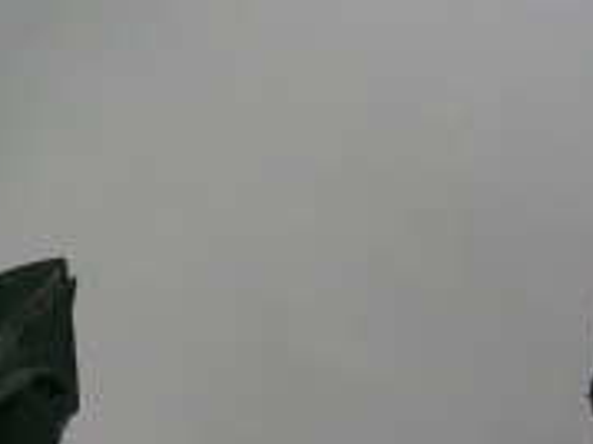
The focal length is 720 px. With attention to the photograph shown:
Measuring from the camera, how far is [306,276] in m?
0.227

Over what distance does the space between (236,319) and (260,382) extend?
0.024 m

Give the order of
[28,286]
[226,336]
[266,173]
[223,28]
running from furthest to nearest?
1. [223,28]
2. [266,173]
3. [226,336]
4. [28,286]

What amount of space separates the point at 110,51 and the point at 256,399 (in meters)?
0.193

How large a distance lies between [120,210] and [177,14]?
0.121m

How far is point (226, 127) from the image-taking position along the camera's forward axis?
280 millimetres

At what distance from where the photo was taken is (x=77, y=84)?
1.032ft

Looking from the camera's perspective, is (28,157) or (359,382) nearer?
(359,382)

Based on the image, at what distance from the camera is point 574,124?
25.2 cm

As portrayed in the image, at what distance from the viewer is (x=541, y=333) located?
0.201 m

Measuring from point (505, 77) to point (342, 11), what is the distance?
83 millimetres

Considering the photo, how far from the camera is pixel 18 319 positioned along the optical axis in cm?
8.0

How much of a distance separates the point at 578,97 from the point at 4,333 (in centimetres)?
23.2

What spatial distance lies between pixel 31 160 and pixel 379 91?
0.140 m

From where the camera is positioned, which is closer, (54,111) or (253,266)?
(253,266)

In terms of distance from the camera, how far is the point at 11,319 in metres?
0.078

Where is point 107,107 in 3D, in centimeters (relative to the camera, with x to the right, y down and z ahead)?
(-7.9, -4.7, 30.0)

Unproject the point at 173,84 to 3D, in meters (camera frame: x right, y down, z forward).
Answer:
(-0.051, -0.057, 0.303)

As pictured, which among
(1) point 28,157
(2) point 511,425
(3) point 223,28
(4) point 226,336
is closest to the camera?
(2) point 511,425

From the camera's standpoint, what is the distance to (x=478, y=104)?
26.7 cm

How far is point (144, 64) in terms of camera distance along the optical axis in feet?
1.036

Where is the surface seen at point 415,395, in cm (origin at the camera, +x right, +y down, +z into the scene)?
(3.2, 4.7, 19.5)

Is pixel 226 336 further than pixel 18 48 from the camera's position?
No
